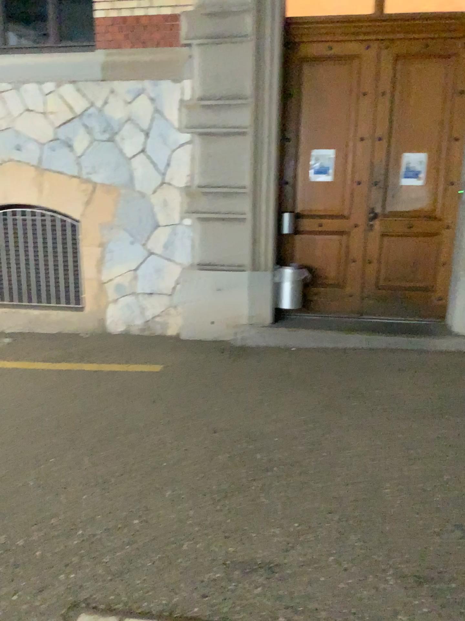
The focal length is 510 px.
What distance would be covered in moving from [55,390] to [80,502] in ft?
5.25

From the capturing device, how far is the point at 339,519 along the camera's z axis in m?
2.44

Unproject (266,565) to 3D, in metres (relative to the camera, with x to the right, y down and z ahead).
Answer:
(0.15, 1.10, 2.16)

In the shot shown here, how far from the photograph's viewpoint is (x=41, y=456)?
309cm

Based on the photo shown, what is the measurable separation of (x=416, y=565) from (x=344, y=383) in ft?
6.48

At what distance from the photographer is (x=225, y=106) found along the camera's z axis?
482 centimetres

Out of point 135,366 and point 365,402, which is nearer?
point 365,402

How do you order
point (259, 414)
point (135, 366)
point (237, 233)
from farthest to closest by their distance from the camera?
1. point (237, 233)
2. point (135, 366)
3. point (259, 414)

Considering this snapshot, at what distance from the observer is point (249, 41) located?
4.59m

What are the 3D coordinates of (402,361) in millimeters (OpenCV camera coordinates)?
(1485, 502, 4480)

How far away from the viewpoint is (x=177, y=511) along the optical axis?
8.28ft

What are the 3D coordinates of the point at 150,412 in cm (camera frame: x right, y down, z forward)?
(-58, 77, 364)

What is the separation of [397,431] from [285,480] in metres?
0.90

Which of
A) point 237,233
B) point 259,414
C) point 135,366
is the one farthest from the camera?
point 237,233

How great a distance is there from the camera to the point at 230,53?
4773 millimetres

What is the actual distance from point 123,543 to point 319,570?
2.85 ft

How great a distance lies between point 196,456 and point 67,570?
1.03 m

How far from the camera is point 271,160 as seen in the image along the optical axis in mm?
4789

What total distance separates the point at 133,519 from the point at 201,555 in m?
0.43

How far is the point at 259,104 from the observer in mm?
4660

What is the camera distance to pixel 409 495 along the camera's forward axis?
8.56 ft

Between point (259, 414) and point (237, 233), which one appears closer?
point (259, 414)
